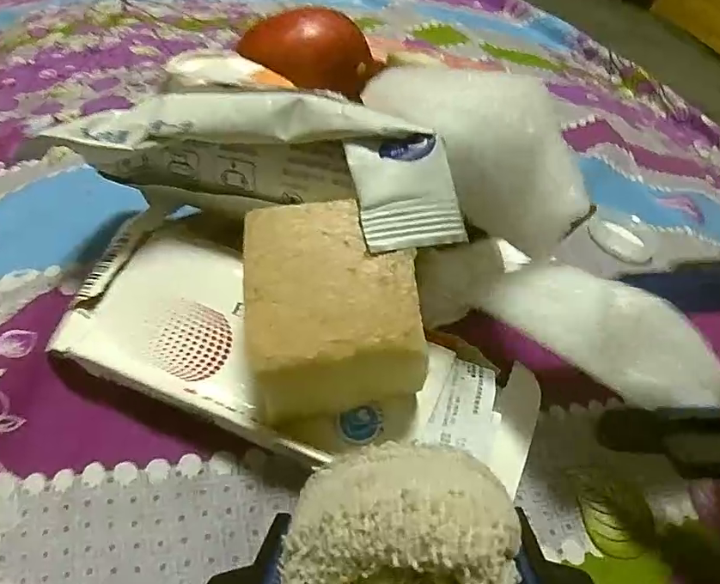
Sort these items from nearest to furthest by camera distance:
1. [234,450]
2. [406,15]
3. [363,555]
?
[363,555] → [234,450] → [406,15]

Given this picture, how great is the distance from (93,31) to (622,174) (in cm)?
40.1

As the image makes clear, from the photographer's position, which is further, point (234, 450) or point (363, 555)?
point (234, 450)

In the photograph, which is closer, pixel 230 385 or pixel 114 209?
pixel 230 385

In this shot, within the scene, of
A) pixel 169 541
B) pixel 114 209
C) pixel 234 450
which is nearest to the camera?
pixel 169 541

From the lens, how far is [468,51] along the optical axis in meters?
0.44

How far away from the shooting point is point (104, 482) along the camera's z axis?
0.359ft

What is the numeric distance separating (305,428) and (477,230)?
0.07 metres

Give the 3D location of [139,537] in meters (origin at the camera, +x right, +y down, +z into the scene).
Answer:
(-0.051, 0.052, 0.102)

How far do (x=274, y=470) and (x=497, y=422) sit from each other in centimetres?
5.9

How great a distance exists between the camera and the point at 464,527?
8.2 centimetres

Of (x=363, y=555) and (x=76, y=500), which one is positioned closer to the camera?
(x=363, y=555)

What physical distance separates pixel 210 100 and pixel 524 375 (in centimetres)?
11.4

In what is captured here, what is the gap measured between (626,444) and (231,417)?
0.367ft

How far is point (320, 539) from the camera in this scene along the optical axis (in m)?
0.09

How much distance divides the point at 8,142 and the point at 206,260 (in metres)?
0.17

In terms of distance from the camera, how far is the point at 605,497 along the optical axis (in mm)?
132

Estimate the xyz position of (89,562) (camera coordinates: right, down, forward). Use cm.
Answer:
(-6.2, 5.6, 9.4)

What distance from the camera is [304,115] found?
123 millimetres

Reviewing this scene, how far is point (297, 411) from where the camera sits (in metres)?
0.11

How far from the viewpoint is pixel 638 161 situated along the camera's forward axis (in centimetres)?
35.0

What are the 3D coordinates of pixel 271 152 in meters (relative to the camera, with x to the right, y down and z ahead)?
(-0.022, -0.036, 0.130)

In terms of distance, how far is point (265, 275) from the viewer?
0.11 meters
